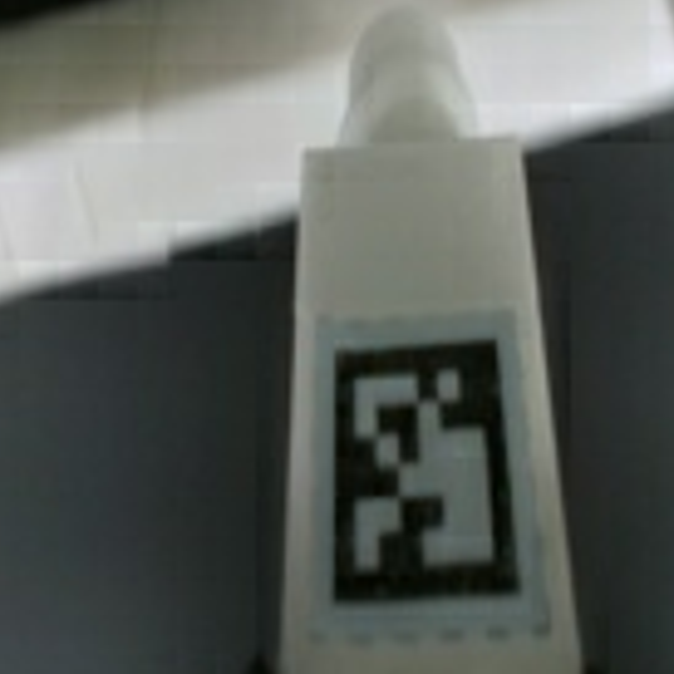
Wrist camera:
real distance the point at column 199, row 268 to the point at column 268, row 514 (centimeters):
6.5
camera distance the point at column 199, row 268 minus the point at column 494, row 46 (centimeters):
6.1
depth reading for the point at column 174, row 474 (centimeters):
25.9
straight-line distance the point at column 587, row 612 to the point at column 494, row 46 (centimeters):
17.5
line length the point at column 174, row 474 to the point at column 51, row 396 (centimeters):
4.0
the point at column 617, row 159 depth estimate (centimeters):
21.5
depth at the point at column 587, row 612 (centimeters):
29.7
